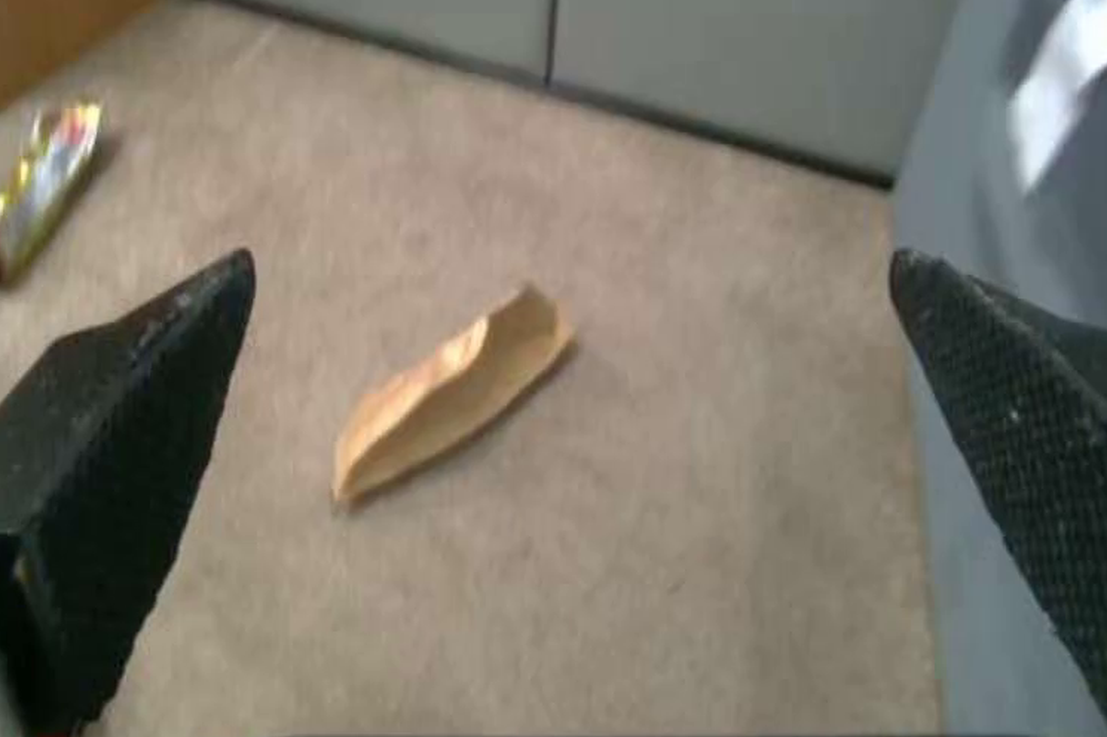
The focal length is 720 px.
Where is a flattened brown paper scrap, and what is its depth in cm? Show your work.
Pixel: (452, 390)
Endpoints: (333, 476), (564, 317)
Size in pixels = sqrt((564 - 333)^2 + (476 - 317)^2) = 280 px
Real size: about 22.3 cm
Distance from the camera = focal length * real size / size in pixels = 720 * 22.3 / 280 = 57.3 cm
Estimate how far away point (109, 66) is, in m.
0.892
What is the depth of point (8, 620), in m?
0.071
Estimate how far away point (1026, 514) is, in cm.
9.2
